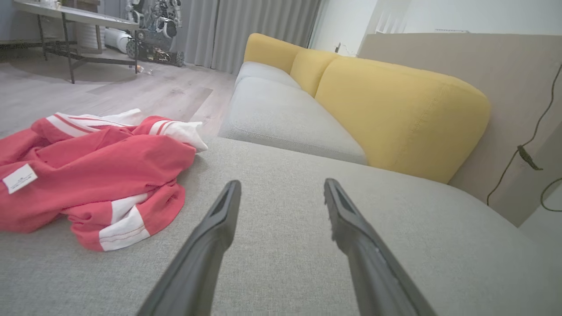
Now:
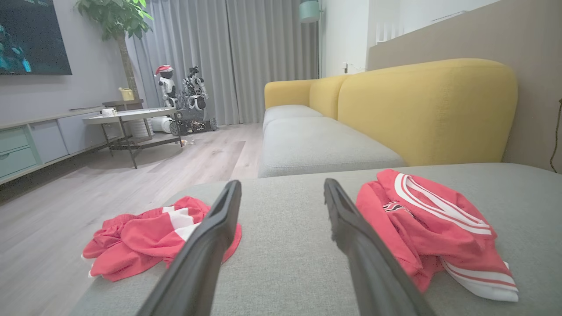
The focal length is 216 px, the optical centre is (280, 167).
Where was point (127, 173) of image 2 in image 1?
[60, 86]
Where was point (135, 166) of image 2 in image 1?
[72, 81]
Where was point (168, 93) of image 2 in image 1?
[134, 4]
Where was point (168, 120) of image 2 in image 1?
[127, 37]
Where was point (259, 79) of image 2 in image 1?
[244, 26]
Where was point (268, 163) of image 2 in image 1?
[233, 123]
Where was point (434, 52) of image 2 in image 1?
[426, 61]
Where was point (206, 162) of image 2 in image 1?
[162, 99]
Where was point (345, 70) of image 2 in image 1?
[336, 49]
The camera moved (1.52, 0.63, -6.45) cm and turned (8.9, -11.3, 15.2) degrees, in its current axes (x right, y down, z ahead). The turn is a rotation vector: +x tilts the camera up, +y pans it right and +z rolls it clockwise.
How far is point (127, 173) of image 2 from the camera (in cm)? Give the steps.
In image 1: (60, 86)
Lens distortion: too large to triangulate
Estimated depth ~ 176.0 cm
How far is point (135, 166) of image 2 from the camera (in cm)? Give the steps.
In image 1: (72, 81)
Lens distortion: too large to triangulate
Estimated depth ~ 184.5 cm
